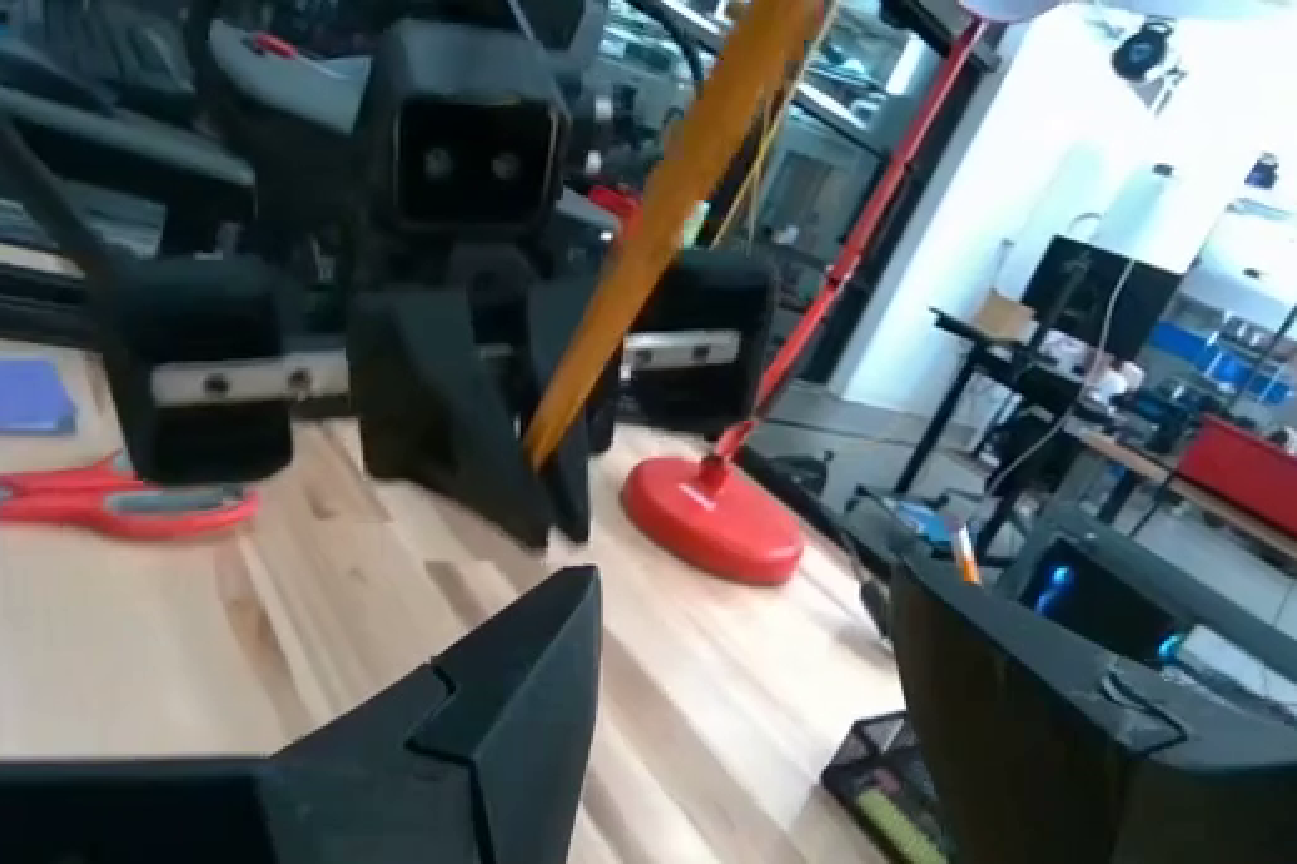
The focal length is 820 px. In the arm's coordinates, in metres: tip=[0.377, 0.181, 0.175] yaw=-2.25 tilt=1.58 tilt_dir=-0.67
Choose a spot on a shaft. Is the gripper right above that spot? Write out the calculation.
Shaft: pixel (664, 229)
Spot straight below the gripper: below the picture
Offset right in the picture ~ -0.029 m
Offset up in the picture ~ 0.017 m
Picture right, in the arm's axes = (cos(yaw), sin(yaw)) = (cos(-2.25), sin(-2.25)) = (-0.628, -0.778)
Picture up, in the arm's axes = (-sin(yaw), cos(yaw)) = (0.778, -0.628)
Move = offset right * picture right + offset up * picture up = -0.029 * (-0.628, -0.778) + 0.017 * (0.778, -0.628) = (0.031, 0.012) m
New position = tip + move = (0.377, 0.181) + (0.031, 0.012) = (0.408, 0.193) m
Distance to move = sqrt(0.031**2 + 0.012**2) = 0.033 m
Lined up (within 0.02 m)? 0.033 >= 0.02, so no
